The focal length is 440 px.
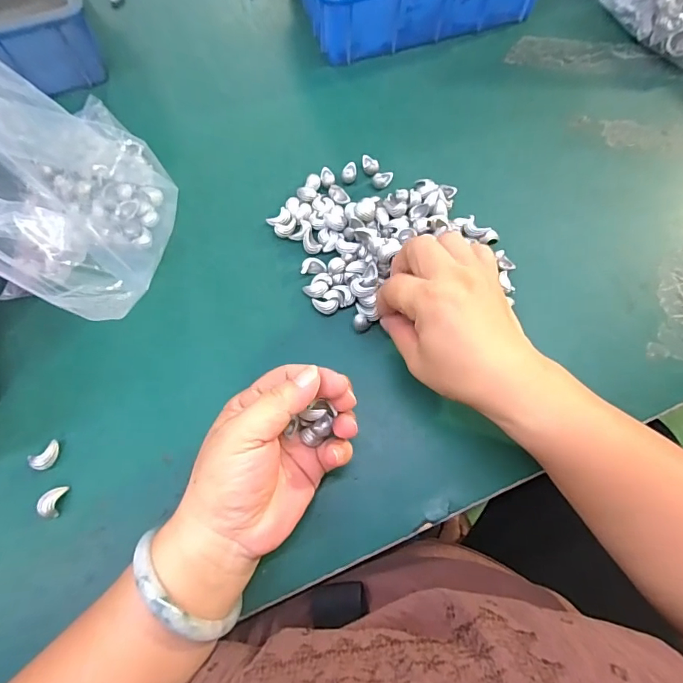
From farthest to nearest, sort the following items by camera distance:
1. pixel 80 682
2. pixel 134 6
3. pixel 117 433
pixel 134 6 > pixel 117 433 > pixel 80 682

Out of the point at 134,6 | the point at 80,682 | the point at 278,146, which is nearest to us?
the point at 80,682

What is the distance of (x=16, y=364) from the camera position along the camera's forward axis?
32.4 cm

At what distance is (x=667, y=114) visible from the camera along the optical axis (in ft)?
1.34

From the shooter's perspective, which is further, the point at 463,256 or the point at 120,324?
the point at 120,324

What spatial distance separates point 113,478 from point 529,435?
0.27 meters

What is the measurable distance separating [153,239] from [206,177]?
73 millimetres

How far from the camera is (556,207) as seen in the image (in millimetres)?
381

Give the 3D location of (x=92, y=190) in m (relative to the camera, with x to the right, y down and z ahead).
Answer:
(-0.200, -0.122, 0.352)

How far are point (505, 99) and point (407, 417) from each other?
1.025 feet

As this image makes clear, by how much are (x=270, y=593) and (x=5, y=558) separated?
16.8 centimetres

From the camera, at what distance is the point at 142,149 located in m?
0.37

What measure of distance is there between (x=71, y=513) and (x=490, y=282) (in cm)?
30.8

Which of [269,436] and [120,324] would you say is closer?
[269,436]

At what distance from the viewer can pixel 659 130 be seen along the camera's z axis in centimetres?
40.4

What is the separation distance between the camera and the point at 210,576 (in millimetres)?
231

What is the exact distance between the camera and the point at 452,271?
10.39 inches

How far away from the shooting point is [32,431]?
308 mm

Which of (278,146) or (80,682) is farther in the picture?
(278,146)

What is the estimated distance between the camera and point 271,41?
44.3cm

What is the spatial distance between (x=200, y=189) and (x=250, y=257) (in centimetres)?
7.8

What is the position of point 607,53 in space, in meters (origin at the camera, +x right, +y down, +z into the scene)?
(0.263, -0.286, 0.429)

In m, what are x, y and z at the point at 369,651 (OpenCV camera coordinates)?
(0.013, 0.142, 0.206)
